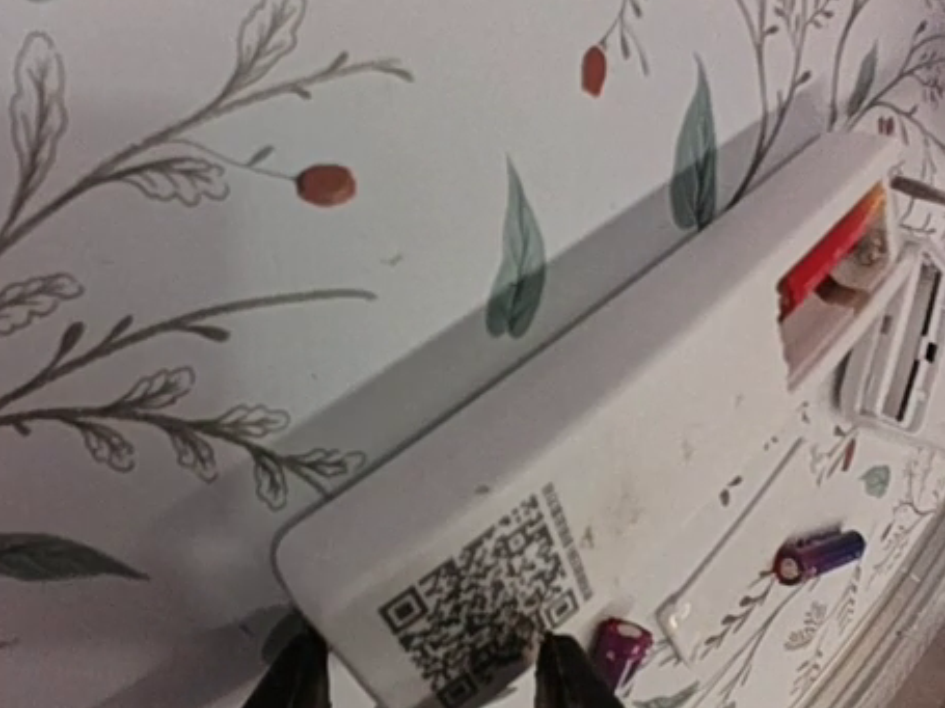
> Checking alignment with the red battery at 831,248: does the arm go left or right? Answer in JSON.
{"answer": "right"}
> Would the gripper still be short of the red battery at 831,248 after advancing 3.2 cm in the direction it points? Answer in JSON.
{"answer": true}
